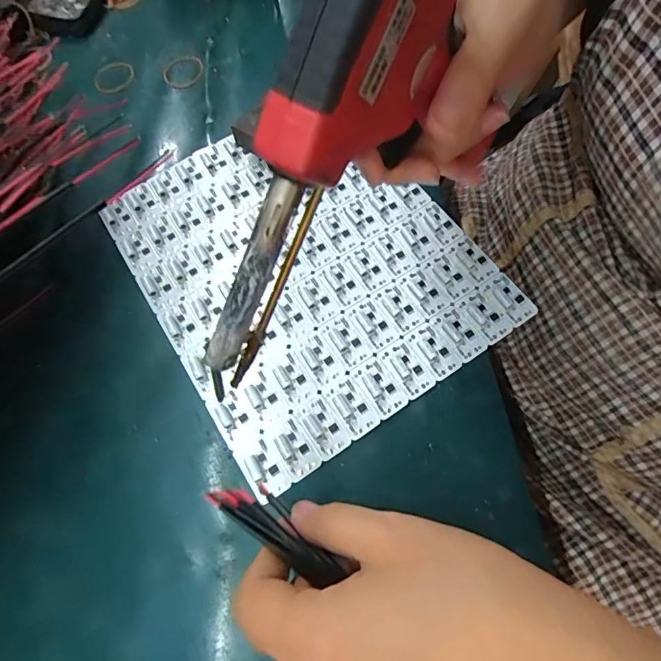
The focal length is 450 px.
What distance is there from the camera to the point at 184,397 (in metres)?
0.27

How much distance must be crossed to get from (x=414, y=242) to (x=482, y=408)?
0.12m

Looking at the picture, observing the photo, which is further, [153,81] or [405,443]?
[153,81]

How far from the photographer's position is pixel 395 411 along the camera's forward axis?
253 millimetres

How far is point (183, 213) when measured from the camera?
32.3 centimetres

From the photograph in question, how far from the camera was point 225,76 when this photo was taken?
379 mm

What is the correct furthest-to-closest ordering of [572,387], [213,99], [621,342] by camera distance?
[213,99] > [572,387] > [621,342]

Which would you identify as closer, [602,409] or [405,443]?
[405,443]

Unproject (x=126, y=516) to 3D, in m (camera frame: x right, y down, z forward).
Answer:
(-0.110, 0.101, 0.249)

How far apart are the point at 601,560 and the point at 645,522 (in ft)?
0.12

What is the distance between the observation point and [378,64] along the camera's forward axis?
148 millimetres

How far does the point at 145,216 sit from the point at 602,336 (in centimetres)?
31.8

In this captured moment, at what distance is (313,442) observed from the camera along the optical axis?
251 millimetres

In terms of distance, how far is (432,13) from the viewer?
0.513ft

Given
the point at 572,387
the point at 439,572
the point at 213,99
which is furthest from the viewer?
the point at 213,99

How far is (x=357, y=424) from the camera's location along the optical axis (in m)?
0.25

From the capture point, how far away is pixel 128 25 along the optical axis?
41.8 cm

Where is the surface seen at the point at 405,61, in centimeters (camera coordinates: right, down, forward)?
(2.7, -9.6, 15.9)

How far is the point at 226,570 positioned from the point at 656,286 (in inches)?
11.19

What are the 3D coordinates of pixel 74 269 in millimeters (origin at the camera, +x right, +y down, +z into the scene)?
(-175, -42, 317)

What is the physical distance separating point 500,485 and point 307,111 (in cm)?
20.0

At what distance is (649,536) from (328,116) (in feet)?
1.06

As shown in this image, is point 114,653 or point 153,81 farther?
point 153,81
